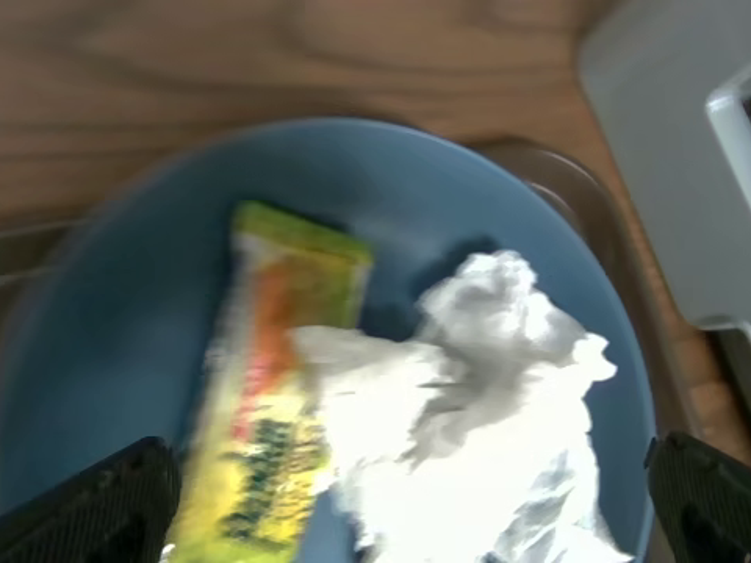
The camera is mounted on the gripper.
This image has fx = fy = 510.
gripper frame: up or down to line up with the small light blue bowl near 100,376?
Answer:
It's down.
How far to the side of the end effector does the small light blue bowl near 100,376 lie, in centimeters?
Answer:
9.7 cm left or so.
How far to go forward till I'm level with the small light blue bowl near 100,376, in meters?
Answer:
0.059 m in the pointing direction.
